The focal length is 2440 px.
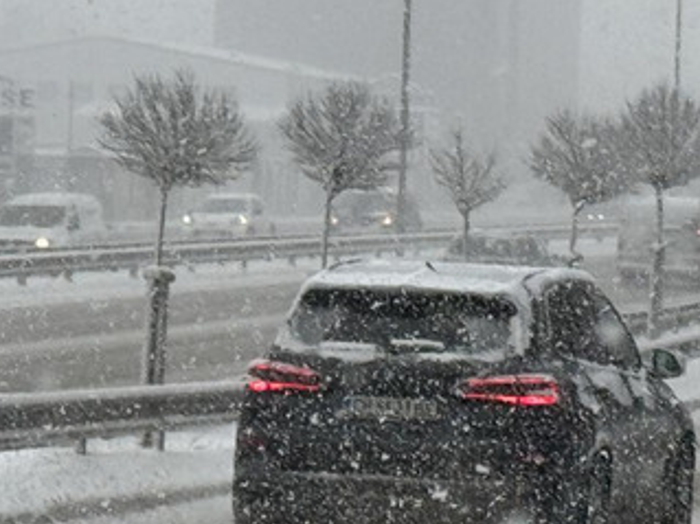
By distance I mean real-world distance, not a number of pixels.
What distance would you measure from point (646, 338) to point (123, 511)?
52.0 ft

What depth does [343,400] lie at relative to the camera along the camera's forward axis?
444 inches

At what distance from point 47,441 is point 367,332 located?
4.49 metres

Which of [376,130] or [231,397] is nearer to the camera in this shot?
[231,397]

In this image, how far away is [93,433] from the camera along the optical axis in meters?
15.9

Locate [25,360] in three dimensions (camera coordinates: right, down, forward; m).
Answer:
(-3.61, 1.10, 27.63)

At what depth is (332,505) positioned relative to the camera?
36.7 feet

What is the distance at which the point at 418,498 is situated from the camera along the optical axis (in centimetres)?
1104

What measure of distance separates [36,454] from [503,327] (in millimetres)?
6445

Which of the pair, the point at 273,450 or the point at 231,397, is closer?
the point at 273,450

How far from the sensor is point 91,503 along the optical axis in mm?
14904

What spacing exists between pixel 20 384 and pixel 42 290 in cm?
1806

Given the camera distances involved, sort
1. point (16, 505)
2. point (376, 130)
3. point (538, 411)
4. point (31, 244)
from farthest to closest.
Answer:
point (31, 244), point (376, 130), point (16, 505), point (538, 411)

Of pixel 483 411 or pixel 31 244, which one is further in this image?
pixel 31 244

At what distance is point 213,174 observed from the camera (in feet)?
119

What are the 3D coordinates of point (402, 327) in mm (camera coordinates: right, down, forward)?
(245, 306, 11347)

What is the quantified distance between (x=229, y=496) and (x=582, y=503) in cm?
475

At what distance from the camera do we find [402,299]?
11.5 metres

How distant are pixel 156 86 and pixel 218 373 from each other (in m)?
8.89

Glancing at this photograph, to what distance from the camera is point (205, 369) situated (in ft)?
90.4

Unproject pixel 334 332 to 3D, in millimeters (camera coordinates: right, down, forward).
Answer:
(-71, 328, 11428)

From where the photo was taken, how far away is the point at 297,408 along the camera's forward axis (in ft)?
37.3

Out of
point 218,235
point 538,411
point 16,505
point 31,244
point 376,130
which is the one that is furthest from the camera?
point 218,235
